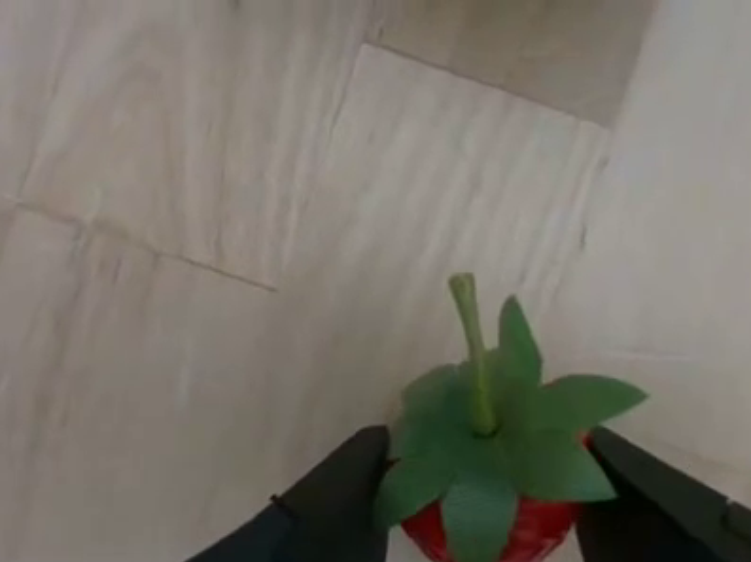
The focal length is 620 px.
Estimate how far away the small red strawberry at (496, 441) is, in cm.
9.2
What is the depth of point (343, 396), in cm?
10.9
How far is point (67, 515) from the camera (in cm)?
10.6
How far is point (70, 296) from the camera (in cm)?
10.4
